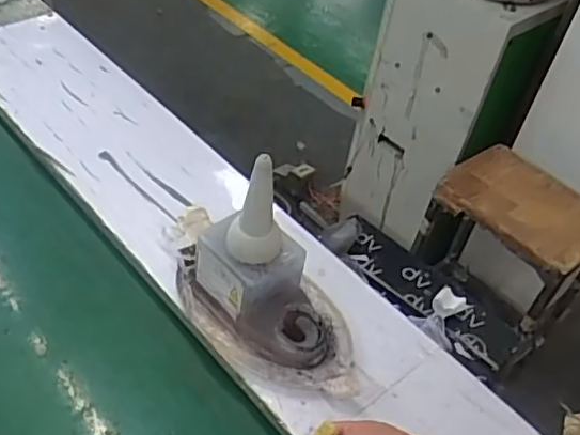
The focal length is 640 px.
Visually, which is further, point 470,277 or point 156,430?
point 470,277

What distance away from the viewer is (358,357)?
874 mm

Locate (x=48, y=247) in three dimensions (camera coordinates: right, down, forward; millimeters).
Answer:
(-399, 49, 1042)

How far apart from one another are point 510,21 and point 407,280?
657 mm

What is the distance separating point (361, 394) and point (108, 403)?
338 millimetres

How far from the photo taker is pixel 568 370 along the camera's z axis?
1.932 m

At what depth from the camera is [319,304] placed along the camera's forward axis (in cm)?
91.8

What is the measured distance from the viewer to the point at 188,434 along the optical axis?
820mm

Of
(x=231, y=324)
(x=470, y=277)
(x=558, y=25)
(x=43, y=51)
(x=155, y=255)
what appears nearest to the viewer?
(x=231, y=324)

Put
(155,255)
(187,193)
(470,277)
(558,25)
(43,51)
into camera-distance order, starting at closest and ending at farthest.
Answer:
1. (155,255)
2. (187,193)
3. (43,51)
4. (558,25)
5. (470,277)

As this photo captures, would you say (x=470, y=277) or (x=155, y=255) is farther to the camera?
(x=470, y=277)

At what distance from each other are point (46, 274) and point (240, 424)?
40.6 cm

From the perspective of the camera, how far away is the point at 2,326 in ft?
3.006

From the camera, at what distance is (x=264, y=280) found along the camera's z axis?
0.807m

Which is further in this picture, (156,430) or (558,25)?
(558,25)

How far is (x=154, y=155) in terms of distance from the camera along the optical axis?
1.128 metres

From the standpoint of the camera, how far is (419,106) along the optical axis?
5.412ft

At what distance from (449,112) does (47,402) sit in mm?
1213

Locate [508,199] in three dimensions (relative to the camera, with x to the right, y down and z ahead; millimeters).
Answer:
(489, -40, 1474)

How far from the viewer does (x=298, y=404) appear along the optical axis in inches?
32.09

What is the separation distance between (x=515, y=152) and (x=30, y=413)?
4.116ft

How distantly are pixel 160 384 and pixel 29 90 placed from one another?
697 millimetres

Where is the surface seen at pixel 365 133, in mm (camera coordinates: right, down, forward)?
(223, -249, 1934)
